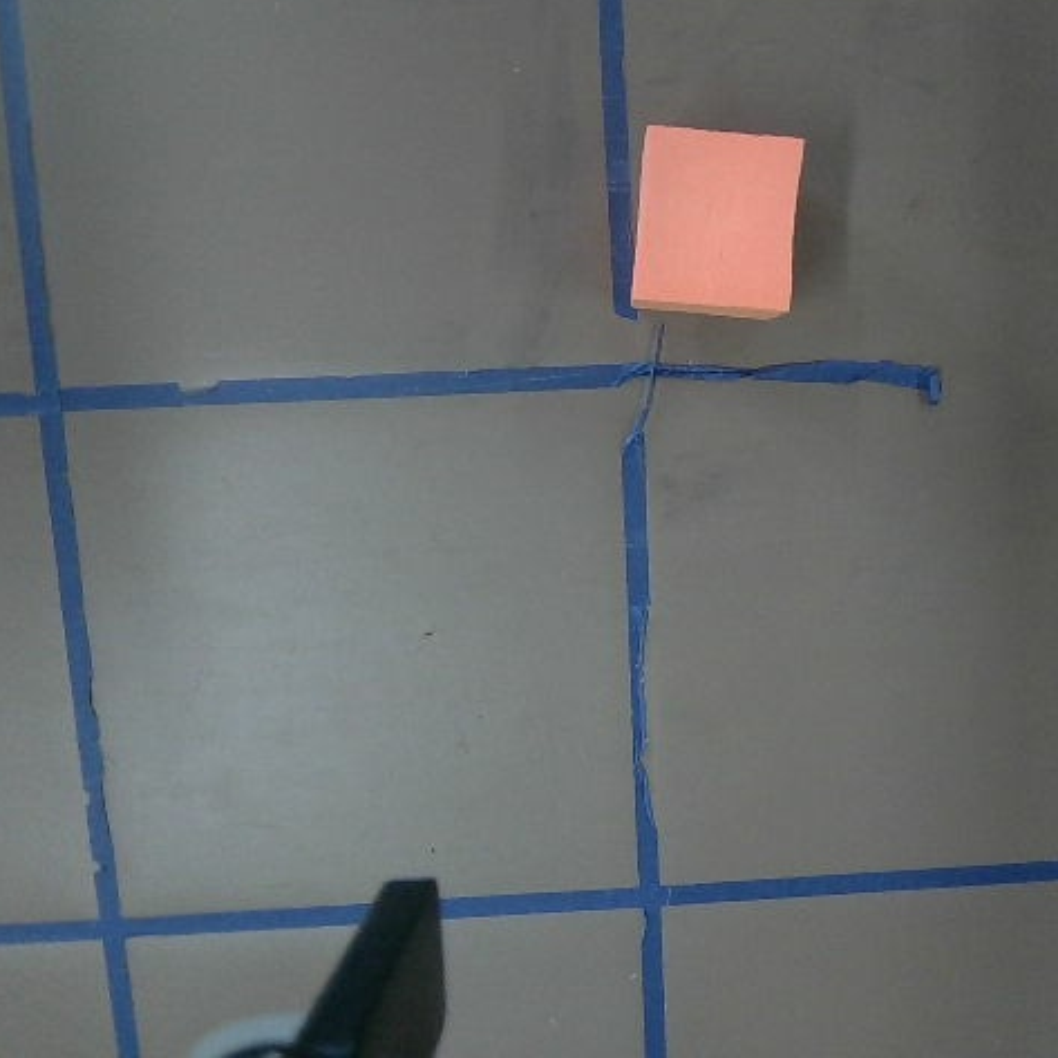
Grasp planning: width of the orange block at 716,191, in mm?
around 57 millimetres
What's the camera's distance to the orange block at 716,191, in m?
around 0.379 metres
